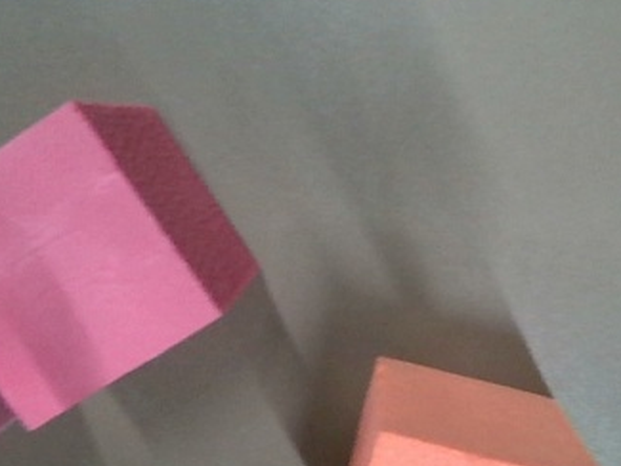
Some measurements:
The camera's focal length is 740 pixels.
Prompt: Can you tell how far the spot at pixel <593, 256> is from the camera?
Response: I'd say 22.4 centimetres.

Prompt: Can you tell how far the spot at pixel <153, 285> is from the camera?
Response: I'd say 17.9 centimetres.

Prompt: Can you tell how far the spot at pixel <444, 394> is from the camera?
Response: I'd say 21.2 centimetres.

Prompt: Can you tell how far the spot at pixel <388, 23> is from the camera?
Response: I'd say 22.1 centimetres.

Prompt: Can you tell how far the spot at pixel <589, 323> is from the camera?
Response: I'd say 22.8 centimetres.

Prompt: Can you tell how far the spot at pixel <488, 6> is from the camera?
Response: I'd say 21.8 centimetres.

